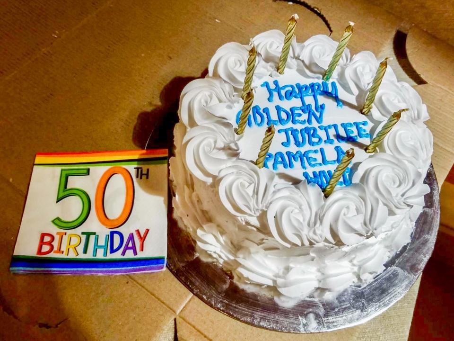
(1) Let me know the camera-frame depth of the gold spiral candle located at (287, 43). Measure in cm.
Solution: Its depth is about 50.4 cm.
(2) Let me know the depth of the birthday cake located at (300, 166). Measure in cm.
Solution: Its depth is about 49.0 cm.
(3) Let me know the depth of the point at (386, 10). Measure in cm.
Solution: Its depth is about 70.8 cm.
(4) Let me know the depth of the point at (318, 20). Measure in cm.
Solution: Its depth is about 70.5 cm.
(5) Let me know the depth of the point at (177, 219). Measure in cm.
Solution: Its depth is about 54.8 cm.
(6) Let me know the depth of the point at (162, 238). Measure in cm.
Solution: Its depth is about 54.6 cm.
